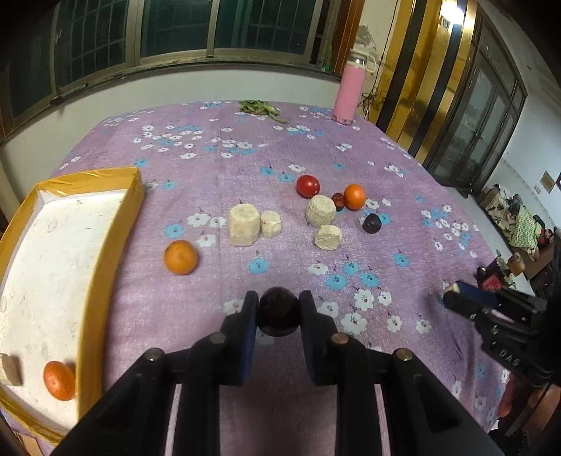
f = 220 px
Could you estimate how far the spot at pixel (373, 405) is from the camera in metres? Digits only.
0.044
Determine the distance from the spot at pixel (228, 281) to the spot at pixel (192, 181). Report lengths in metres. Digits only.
0.162
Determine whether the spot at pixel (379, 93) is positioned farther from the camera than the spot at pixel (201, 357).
Yep.
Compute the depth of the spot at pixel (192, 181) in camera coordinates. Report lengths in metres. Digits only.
0.274
